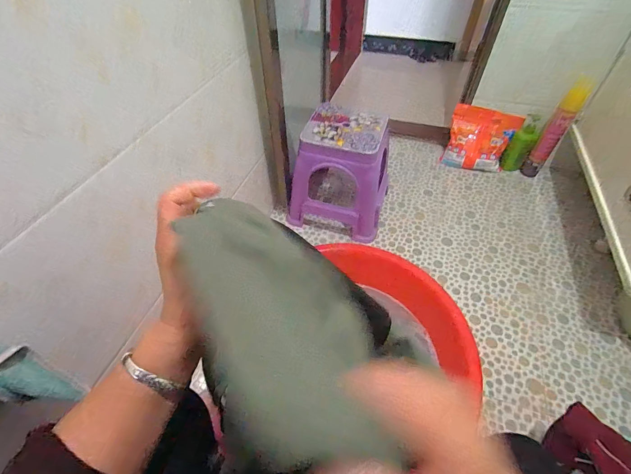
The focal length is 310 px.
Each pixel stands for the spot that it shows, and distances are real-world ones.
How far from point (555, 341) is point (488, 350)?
0.634ft

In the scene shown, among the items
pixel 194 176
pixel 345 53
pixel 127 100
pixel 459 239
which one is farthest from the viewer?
pixel 345 53

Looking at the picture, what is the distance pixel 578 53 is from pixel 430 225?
710 mm

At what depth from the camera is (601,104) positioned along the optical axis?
101.5 cm

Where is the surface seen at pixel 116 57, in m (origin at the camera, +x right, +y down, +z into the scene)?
(-0.292, -0.263, 0.458)

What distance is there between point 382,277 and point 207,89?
62.4 centimetres

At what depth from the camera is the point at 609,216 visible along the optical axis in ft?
2.813

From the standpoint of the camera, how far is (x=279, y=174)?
1.018 m

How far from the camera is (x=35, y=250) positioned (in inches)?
15.97

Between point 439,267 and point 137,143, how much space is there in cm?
89.7

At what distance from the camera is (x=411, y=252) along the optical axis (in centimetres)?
106.4

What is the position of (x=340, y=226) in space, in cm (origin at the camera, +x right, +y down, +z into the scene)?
(9.0, -3.9, 114.3)

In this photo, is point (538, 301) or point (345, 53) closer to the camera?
point (538, 301)

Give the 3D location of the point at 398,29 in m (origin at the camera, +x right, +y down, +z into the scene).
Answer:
(0.516, -1.296, 1.950)

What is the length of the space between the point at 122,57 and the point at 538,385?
1121 mm

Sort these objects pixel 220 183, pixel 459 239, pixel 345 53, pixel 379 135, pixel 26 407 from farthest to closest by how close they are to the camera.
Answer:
1. pixel 345 53
2. pixel 459 239
3. pixel 379 135
4. pixel 220 183
5. pixel 26 407

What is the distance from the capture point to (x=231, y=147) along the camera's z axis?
0.814 metres

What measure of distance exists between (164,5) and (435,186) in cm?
106.9

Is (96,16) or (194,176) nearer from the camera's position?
(96,16)

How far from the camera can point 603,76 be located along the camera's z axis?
39.61 inches

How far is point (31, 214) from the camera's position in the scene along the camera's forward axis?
15.68 inches

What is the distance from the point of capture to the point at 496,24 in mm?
1060

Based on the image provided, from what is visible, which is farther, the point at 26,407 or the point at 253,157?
the point at 253,157
